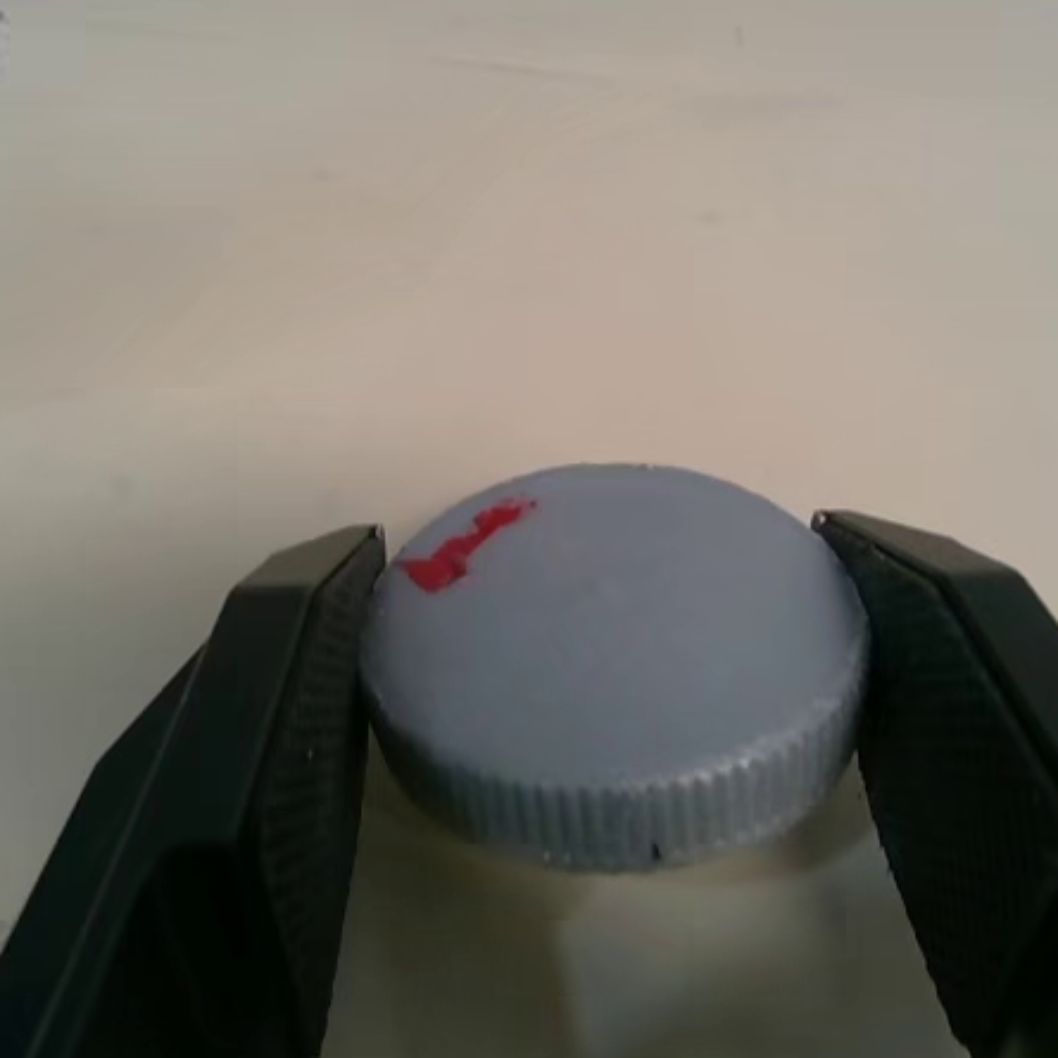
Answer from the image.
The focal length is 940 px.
For a two-finger grasp, how wide is the lid (inches)?
1.7
Tell me how far into the scene the lid sits, measured from the camera. I need it in inches.
3.1
